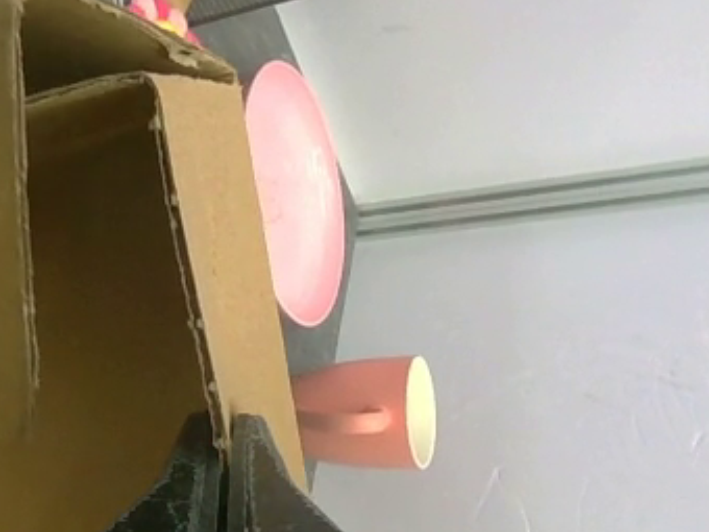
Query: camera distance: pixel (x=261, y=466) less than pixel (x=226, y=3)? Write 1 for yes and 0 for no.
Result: 1
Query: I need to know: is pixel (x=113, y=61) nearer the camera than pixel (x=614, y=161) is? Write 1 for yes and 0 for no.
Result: 1
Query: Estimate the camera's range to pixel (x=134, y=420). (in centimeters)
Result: In this image, the depth of pixel (x=134, y=420) is roughly 17.4 centimetres.
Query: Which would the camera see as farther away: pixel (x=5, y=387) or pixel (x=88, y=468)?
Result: Checking pixel (x=5, y=387) against pixel (x=88, y=468), the farther from the camera turns out to be pixel (x=88, y=468).
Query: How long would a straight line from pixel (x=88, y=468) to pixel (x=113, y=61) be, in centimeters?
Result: Pixel (x=88, y=468) and pixel (x=113, y=61) are 9.3 centimetres apart.
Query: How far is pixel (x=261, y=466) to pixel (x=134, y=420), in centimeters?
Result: The vector from pixel (x=261, y=466) to pixel (x=134, y=420) has a length of 7.2 centimetres.
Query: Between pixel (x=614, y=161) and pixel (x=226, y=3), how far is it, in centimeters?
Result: A straight line from pixel (x=226, y=3) to pixel (x=614, y=161) would be 45.6 centimetres long.
